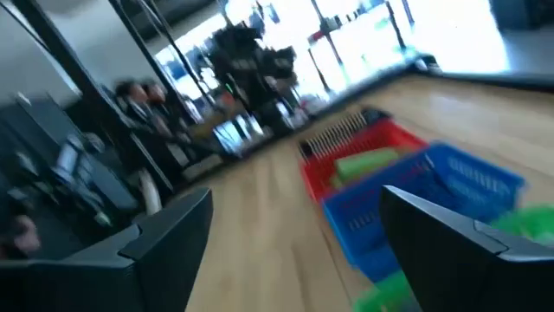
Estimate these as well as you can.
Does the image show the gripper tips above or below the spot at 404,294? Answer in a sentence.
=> In the image, the gripper tips are above the spot at 404,294.
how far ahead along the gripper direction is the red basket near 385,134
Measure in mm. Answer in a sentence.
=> The forward offset of the red basket near 385,134 from the gripper's fingertips along the gripper's axis is 317 millimetres.
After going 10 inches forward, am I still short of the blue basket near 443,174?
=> no
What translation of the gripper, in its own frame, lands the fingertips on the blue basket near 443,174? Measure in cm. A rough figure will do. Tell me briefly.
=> You'd move 18 centimetres right, 7 centimetres down and 19 centimetres forward.
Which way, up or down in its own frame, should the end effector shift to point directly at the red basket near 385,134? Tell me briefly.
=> You'd move down.
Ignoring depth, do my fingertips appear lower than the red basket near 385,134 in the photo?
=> Yes.
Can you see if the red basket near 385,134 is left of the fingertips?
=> no
